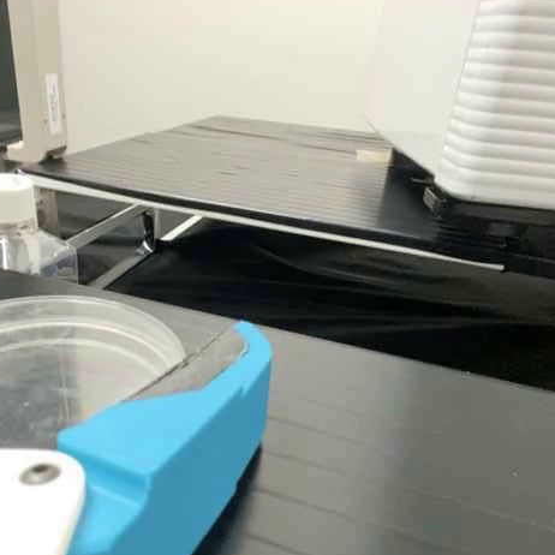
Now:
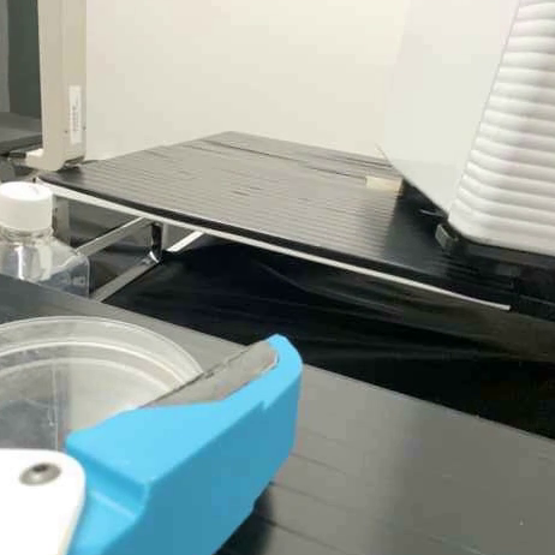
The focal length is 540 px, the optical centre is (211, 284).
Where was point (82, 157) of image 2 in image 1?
[64, 148]
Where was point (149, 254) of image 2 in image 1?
[142, 244]
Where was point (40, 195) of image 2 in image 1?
[20, 185]
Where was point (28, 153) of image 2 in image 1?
[8, 146]
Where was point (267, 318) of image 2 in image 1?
[267, 300]
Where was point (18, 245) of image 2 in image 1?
[2, 238]
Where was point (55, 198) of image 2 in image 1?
[38, 189]
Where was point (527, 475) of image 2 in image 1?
[523, 426]
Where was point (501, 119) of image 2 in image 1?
[481, 71]
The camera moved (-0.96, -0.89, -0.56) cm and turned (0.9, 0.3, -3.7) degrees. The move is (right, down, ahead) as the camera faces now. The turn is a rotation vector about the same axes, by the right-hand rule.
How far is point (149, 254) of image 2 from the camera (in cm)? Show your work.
Match in image 1: (142, 244)
Lens distortion: small
Without the rotation = (142, 244) rotated by (-0.9, -0.3, 3.7) degrees = (142, 248)
Parallax in x = 142 − 149 = -7 px, too small to triangulate
Estimated depth ≈ 81.0 cm
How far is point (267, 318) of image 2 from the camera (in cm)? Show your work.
Match in image 1: (267, 300)
Lens distortion: small
Without the rotation = (267, 300) rotated by (-0.9, -0.3, 3.7) degrees = (263, 312)
Parallax in y = 312 − 318 = -6 px, too small to triangulate
Estimated depth ≈ 71.8 cm
